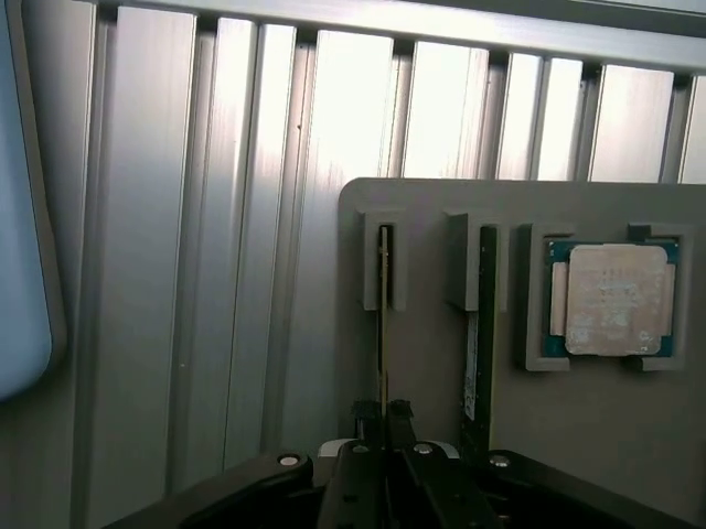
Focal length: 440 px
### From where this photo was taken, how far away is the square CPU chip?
about 0.165 m

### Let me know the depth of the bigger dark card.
about 0.155 m

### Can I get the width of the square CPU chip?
about 0.049 m

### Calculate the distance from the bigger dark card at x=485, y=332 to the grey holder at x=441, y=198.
about 0.056 m

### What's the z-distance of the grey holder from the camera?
about 0.176 m

